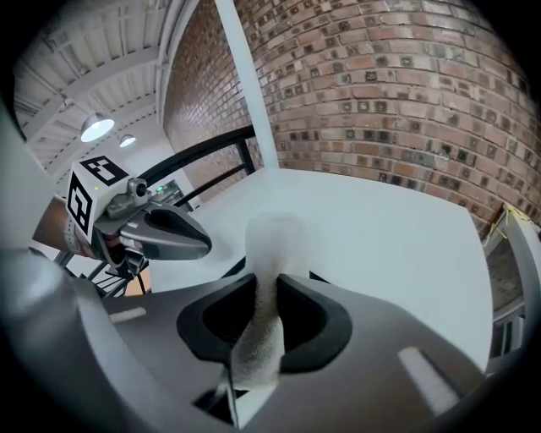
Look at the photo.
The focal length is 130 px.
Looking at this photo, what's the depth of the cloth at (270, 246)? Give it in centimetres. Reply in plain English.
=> Estimated at 11.7 cm.
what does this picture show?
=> A gripper's view of a soft white item between its jaws over a white table, with a second gripper at left and a brick wall behind.
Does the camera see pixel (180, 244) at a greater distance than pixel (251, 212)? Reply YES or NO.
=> NO
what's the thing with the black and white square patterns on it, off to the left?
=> a hand-held gripper with fiducial markers
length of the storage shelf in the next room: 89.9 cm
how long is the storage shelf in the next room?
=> 89.9 cm
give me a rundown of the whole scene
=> A wide fisheye view looks over a white table next to a brick wall, with a gripper's jaws in the foreground around something soft and white. Another gripper with tag markers comes in from the left. Behind it are a black railing, a white sloped ceiling and hanging lights.
